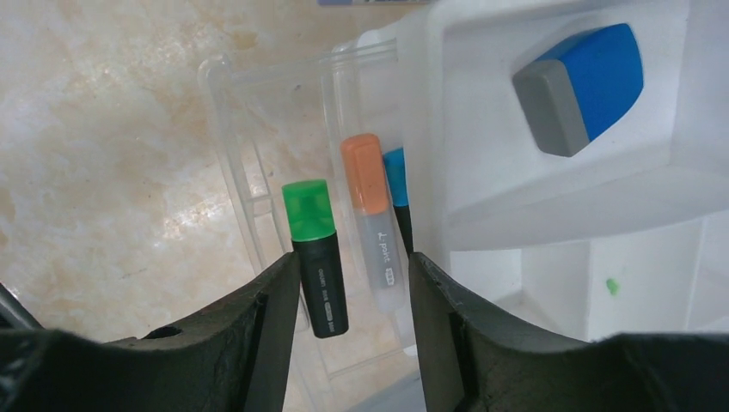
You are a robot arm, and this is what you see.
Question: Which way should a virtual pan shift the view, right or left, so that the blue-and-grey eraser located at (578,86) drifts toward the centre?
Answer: Right.

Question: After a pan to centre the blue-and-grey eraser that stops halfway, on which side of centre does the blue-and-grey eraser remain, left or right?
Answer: Right.

